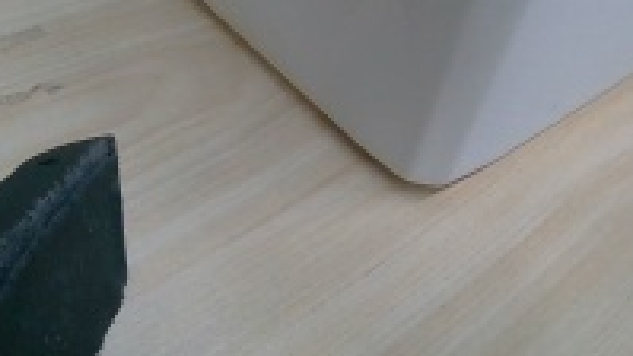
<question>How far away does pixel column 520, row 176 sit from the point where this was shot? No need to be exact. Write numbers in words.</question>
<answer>Two hundred fourteen millimetres</answer>
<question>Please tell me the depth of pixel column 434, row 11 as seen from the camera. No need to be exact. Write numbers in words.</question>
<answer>One hundred sixty-one millimetres</answer>
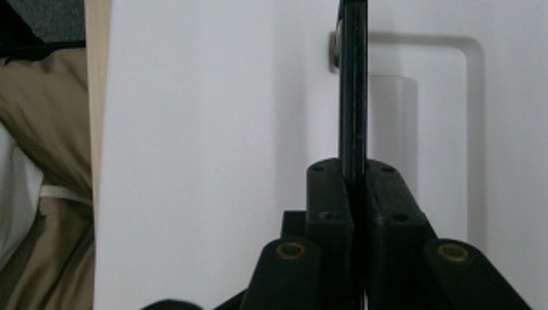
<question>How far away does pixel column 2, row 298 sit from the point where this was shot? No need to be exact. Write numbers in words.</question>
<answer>Four hundred seventeen millimetres</answer>
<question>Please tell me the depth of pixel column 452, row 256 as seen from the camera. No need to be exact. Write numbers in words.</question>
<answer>Sixty-seven millimetres</answer>
